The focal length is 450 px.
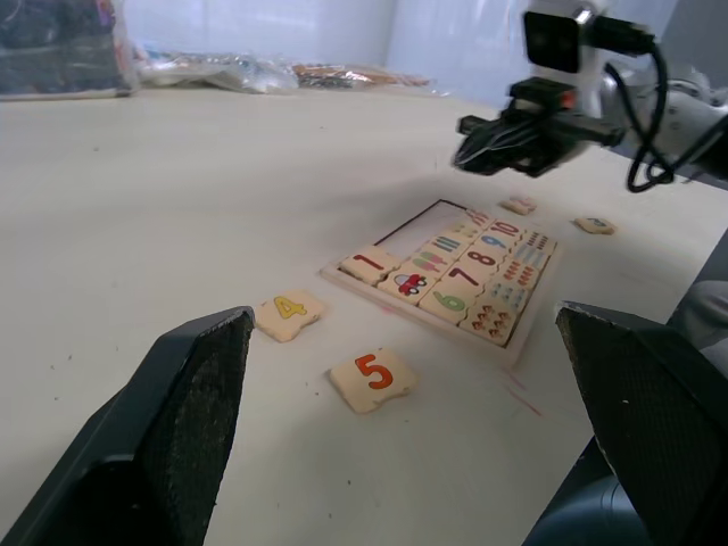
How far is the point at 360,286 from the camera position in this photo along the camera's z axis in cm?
28.0

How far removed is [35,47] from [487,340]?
0.54m

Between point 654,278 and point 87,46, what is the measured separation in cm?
62.1

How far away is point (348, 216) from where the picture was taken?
0.37 meters

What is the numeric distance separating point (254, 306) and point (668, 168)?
298mm

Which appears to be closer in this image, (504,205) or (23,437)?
(23,437)

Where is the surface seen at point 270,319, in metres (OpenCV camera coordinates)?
(-0.050, 0.025, 0.234)

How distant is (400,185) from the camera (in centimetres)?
44.9

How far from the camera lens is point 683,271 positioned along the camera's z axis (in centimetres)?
39.8

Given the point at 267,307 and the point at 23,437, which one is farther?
the point at 267,307

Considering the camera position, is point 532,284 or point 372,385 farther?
point 532,284

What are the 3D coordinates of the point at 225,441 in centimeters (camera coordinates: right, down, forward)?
(-2.7, 3.3, 8.5)

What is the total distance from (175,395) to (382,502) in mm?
123

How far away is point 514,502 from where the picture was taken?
0.567ft

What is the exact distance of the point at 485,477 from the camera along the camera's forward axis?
180 mm

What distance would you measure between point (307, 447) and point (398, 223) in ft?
0.75

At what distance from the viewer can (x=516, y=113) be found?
0.31m

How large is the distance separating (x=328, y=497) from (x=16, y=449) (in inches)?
4.30

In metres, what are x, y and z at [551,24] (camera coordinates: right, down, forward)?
(0.112, -0.150, 0.274)

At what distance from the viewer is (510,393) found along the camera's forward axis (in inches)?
8.86

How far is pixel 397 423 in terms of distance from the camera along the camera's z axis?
195 millimetres

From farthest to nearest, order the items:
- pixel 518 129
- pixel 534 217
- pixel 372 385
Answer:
pixel 534 217
pixel 518 129
pixel 372 385

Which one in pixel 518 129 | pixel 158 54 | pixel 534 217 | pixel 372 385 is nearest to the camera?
pixel 372 385
